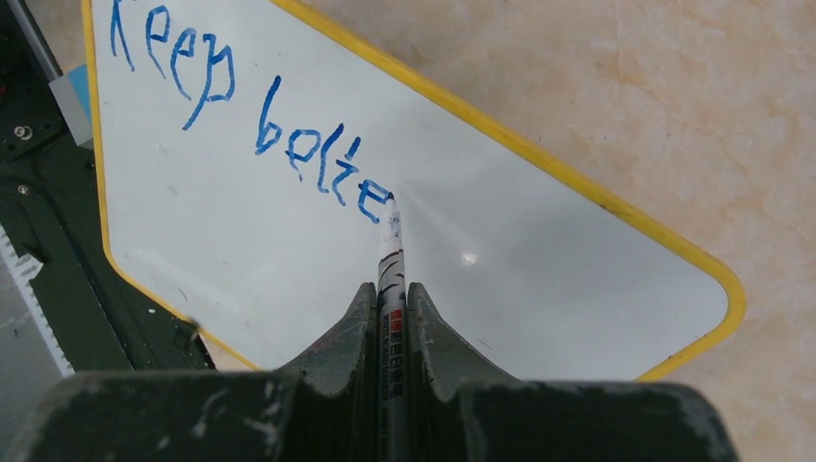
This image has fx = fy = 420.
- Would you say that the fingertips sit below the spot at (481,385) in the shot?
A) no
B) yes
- A) no
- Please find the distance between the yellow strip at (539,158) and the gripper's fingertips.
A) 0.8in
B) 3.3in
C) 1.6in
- B) 3.3in
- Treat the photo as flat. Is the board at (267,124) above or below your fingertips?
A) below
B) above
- B) above
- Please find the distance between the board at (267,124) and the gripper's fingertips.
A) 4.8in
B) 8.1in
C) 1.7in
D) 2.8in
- A) 4.8in
